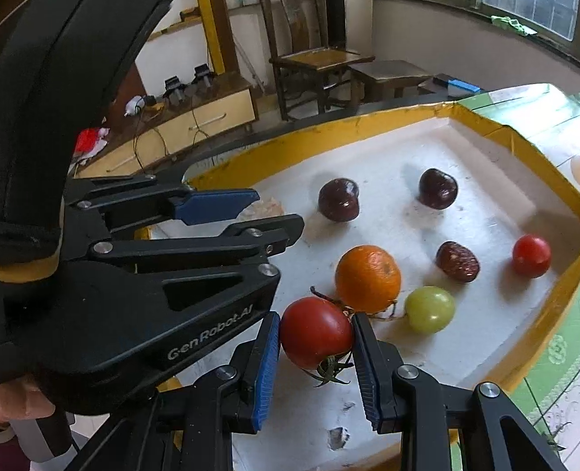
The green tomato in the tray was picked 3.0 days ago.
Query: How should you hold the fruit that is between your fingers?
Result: Gently, without squeezing hard
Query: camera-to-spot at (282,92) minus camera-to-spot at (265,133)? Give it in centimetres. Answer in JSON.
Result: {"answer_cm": 123.7}
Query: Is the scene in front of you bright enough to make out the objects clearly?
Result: Yes, it is brightly lit and the objects show up clearly.
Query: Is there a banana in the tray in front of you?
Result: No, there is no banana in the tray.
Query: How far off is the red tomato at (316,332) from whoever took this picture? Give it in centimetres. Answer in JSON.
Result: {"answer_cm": 10.3}
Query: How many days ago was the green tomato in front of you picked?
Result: The green tomato was picked 3.0 days ago.
